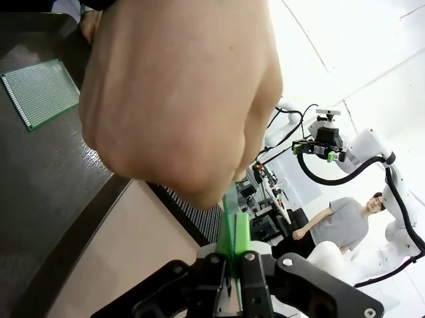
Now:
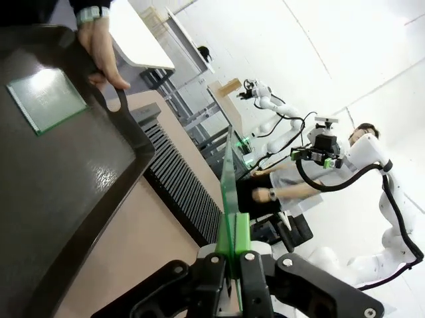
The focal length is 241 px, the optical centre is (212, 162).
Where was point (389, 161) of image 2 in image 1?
[392, 153]
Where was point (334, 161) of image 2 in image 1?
[338, 154]
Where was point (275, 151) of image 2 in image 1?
[273, 145]
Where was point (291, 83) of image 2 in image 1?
[287, 77]
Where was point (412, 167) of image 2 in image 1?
[411, 159]
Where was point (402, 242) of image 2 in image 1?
[406, 236]
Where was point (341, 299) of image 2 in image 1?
on the gripper
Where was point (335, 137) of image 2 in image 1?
[337, 129]
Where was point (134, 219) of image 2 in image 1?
[131, 221]
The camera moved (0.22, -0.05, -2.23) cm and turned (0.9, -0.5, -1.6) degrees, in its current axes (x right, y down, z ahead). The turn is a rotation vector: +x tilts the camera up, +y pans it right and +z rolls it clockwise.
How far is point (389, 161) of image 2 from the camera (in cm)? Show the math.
Same point in image 1: (392, 153)
Lens distortion: too large to triangulate
Depth ≈ 64.4 cm
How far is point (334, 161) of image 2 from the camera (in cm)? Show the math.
Same point in image 1: (338, 154)
Lens distortion: too large to triangulate
Depth ≈ 56.7 cm
